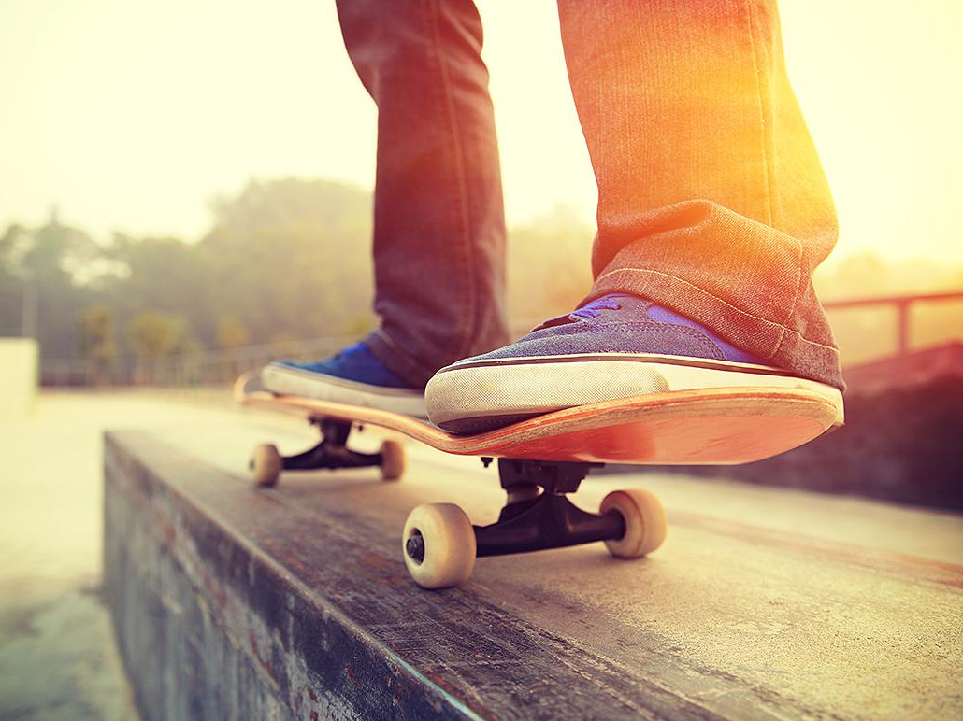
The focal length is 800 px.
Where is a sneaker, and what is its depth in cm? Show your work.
Position in the image: (597, 368)
Opposite edges: (426, 388), (833, 388)
Size in the image = 833 - 426 = 407 px
True size ≈ 30.6 cm
Depth = focal length × true size / size in the image = 800 × 30.6 / 407 = 60.1 cm
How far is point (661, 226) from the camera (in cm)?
64.3
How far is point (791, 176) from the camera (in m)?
0.659
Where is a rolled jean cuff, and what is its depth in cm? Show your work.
Position in the image: (726, 321)
Opposite edges: (608, 270), (841, 375)
Size in the image = √((841 - 608)² + (375 - 270)²) = 256 px
True size ≈ 19.8 cm
Depth = focal length × true size / size in the image = 800 × 19.8 / 256 = 61.9 cm
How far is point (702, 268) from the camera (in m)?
0.617
